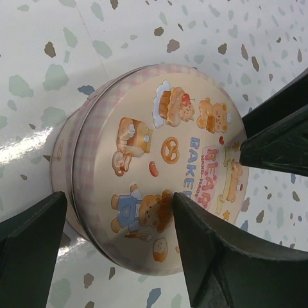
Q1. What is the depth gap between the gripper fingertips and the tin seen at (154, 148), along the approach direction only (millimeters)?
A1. 17 mm.

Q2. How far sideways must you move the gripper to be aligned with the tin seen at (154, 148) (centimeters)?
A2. Right by 2.1 cm.

